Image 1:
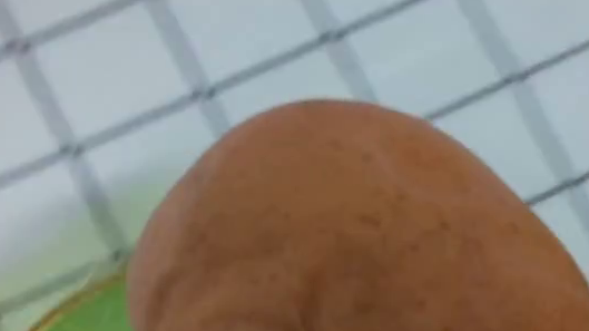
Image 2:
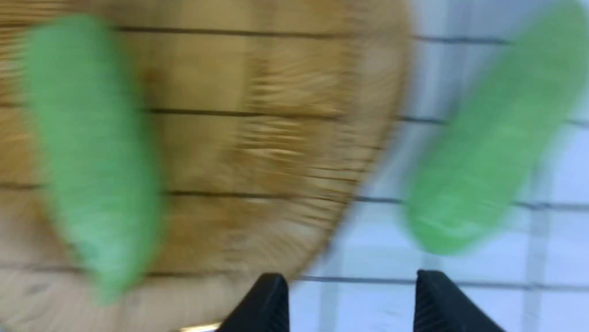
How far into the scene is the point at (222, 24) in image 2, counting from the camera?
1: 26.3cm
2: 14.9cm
1
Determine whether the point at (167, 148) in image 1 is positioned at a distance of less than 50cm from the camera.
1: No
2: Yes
2
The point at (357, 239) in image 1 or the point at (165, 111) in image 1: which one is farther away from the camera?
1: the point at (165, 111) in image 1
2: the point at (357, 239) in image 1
1
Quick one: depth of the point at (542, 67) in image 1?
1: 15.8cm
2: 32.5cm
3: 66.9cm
2
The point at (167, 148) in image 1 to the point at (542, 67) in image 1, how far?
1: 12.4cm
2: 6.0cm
1
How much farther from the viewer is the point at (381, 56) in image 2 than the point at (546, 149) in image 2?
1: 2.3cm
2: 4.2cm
2
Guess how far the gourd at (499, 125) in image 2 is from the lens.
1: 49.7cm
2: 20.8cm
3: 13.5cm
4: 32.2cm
2
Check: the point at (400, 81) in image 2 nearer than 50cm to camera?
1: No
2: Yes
2
